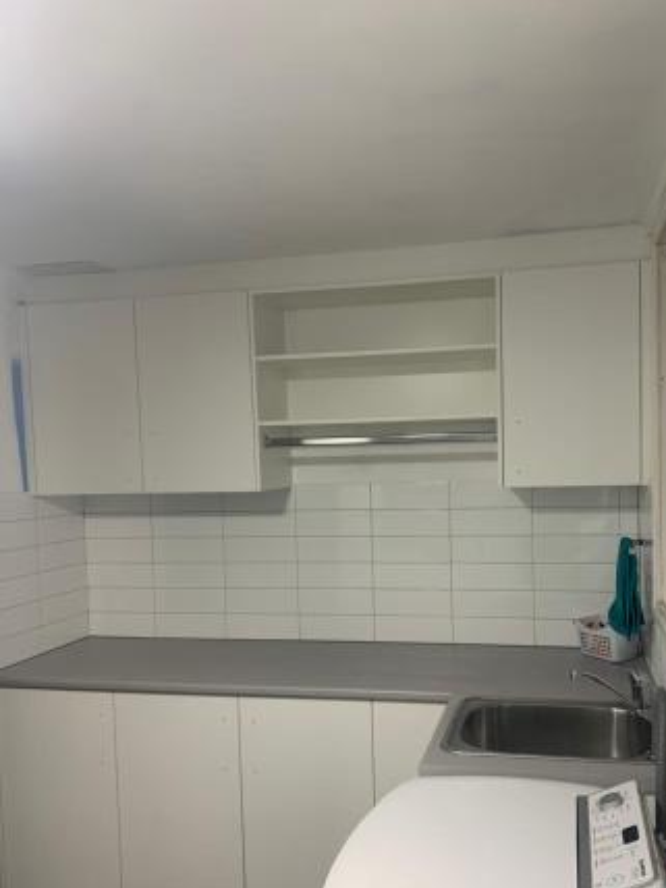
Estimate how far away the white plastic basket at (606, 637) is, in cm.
277.1
